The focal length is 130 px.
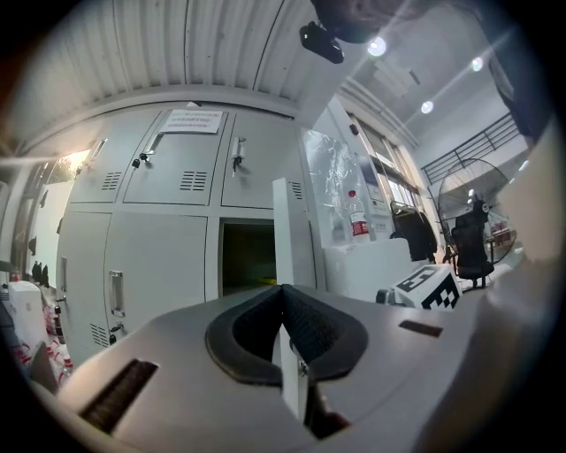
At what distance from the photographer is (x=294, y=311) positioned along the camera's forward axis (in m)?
0.089

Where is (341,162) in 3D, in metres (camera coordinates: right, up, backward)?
(0.338, 0.350, -0.687)

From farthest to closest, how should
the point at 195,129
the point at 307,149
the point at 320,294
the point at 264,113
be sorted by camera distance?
the point at 264,113 > the point at 307,149 > the point at 195,129 > the point at 320,294

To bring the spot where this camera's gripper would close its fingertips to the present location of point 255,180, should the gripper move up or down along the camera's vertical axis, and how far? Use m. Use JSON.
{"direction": "up", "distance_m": 0.183}

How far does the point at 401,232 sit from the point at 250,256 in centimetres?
170.8

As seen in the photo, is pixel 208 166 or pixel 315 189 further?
pixel 315 189

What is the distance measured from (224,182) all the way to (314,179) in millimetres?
388

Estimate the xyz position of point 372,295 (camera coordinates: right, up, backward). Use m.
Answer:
(0.284, -0.225, -0.344)

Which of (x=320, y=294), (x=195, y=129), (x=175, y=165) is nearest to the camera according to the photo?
(x=320, y=294)

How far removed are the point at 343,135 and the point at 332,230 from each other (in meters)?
1.727

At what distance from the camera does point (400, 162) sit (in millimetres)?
3360

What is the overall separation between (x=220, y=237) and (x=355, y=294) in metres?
0.392

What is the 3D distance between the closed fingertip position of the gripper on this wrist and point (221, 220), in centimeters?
27.6

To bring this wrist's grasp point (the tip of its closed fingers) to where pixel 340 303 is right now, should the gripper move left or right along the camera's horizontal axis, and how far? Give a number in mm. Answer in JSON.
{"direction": "right", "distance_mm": 28}

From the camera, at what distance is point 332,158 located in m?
0.666

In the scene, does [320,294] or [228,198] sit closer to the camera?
[320,294]

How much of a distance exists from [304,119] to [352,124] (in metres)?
1.160

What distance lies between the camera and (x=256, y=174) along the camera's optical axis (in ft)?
1.269

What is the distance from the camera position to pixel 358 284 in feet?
1.095

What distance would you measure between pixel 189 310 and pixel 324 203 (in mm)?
564

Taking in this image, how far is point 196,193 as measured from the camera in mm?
311

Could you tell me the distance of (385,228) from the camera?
4.338ft

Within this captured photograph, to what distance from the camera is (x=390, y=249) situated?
0.442 m

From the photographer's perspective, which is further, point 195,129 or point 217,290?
point 195,129

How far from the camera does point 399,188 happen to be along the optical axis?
2518mm

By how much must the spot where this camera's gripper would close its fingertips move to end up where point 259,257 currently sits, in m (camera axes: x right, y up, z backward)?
(-0.123, -0.118, -0.542)

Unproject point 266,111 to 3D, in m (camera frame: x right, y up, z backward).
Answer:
(-0.165, 1.174, -1.157)
